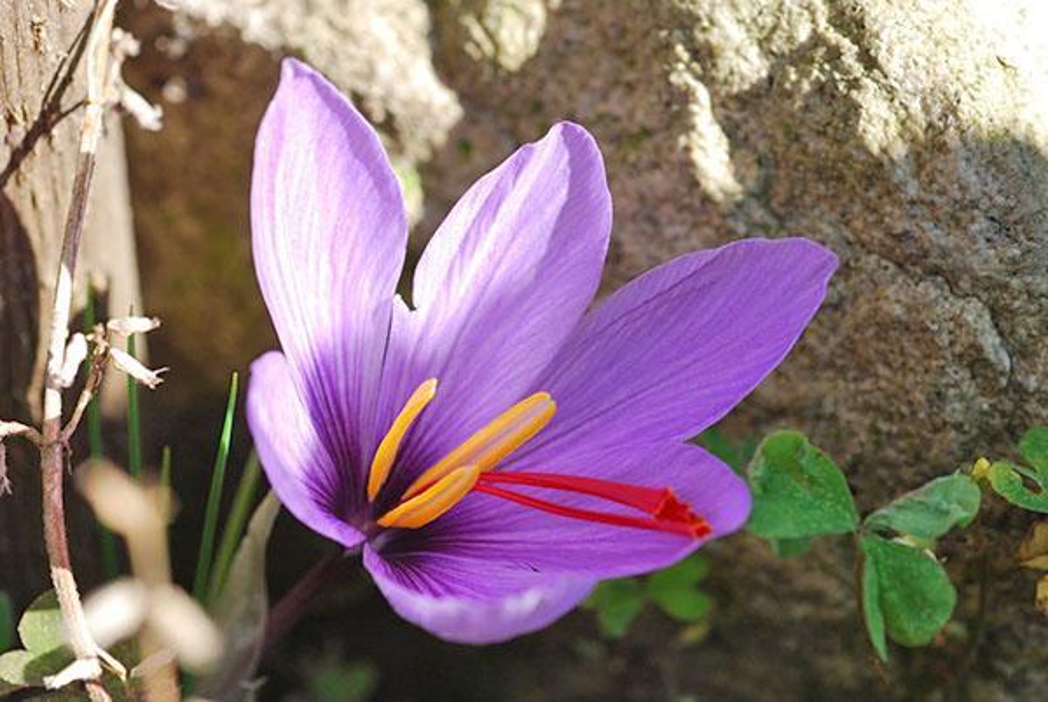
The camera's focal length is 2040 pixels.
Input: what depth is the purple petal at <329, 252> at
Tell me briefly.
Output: The camera is 195 mm from the purple petal at <329, 252>.
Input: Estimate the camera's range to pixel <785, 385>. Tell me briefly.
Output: Its depth is about 235 mm.
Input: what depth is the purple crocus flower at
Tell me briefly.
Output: It's about 205 mm away.
